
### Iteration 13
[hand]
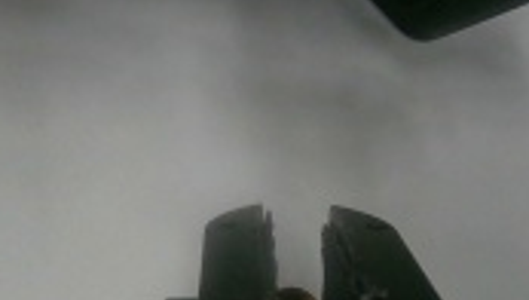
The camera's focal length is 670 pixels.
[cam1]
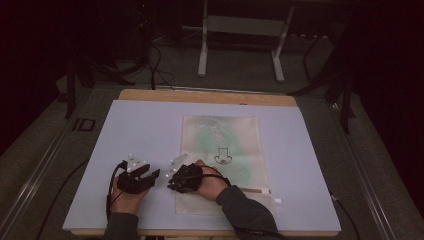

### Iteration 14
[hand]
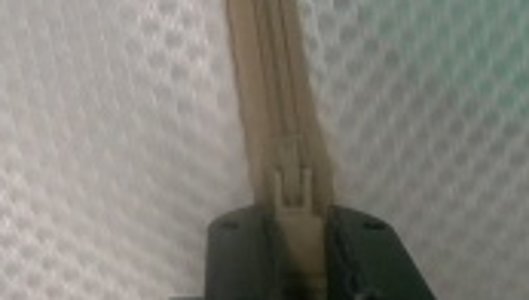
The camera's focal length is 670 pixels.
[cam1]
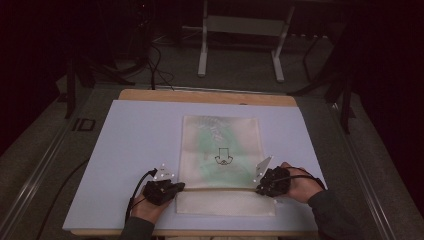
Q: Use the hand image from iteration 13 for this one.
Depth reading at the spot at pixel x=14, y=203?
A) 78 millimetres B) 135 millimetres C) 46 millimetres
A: B)
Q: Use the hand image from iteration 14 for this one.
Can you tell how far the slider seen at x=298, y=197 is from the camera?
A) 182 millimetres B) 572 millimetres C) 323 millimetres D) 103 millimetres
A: D)
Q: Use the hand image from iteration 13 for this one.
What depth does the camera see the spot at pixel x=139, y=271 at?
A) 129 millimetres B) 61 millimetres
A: A)
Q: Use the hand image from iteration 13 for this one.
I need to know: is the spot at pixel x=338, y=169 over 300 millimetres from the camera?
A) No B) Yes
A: A)
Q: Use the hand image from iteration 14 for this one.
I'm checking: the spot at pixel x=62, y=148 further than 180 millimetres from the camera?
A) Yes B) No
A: B)
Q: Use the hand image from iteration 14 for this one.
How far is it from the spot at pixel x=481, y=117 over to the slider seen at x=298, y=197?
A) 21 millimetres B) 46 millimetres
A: B)
